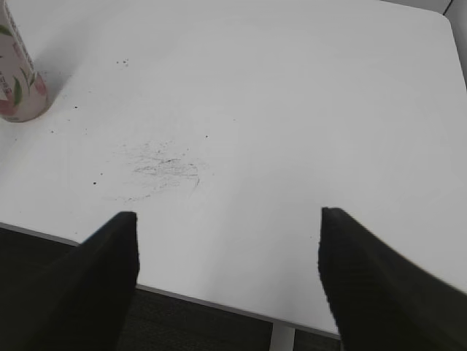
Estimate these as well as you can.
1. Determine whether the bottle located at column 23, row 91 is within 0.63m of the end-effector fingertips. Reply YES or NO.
YES
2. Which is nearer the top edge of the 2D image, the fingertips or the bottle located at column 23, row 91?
the bottle located at column 23, row 91
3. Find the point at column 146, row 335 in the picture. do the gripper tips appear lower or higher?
higher
